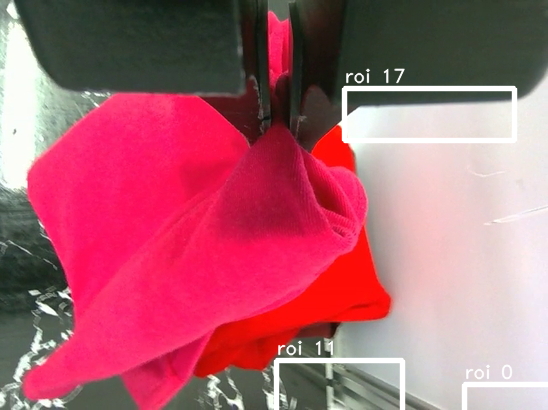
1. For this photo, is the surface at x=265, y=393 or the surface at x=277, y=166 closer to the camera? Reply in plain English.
The surface at x=277, y=166 sits closer.
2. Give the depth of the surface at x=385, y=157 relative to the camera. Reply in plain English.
Its depth is about 34.7 centimetres.
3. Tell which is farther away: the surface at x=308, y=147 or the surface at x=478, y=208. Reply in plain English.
The surface at x=478, y=208 is further.
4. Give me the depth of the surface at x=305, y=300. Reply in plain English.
27.3 centimetres, roughly.
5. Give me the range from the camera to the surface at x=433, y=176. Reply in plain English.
It's 29.4 centimetres away.
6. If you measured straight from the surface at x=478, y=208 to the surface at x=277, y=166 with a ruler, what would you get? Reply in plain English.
I get 21.9 centimetres.
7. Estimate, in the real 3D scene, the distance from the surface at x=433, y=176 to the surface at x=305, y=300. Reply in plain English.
I'd say 15.7 centimetres.
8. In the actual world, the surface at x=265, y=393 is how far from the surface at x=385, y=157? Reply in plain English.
About 26.5 centimetres apart.
